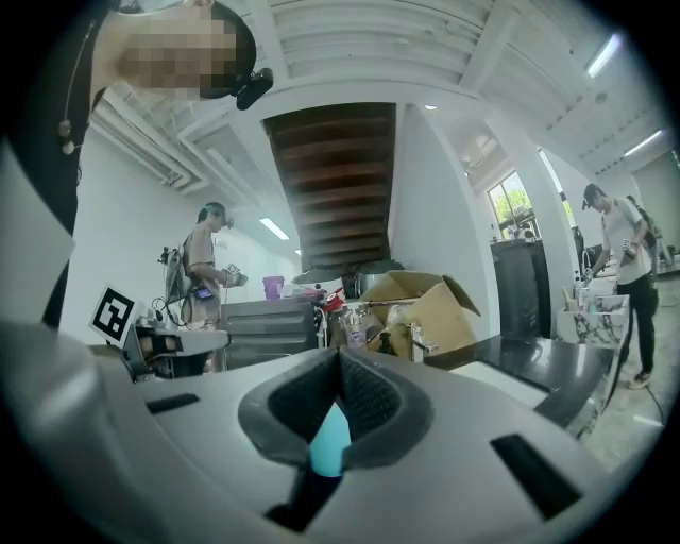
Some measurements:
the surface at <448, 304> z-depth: 51 centimeters.
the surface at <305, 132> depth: 124 centimeters.
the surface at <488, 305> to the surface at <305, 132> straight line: 200 centimeters.
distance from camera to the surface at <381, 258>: 257 centimeters.
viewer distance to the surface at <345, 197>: 178 centimeters.
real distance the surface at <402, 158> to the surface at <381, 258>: 150 centimeters.
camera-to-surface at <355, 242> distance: 242 centimeters.
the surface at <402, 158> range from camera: 148 centimeters.
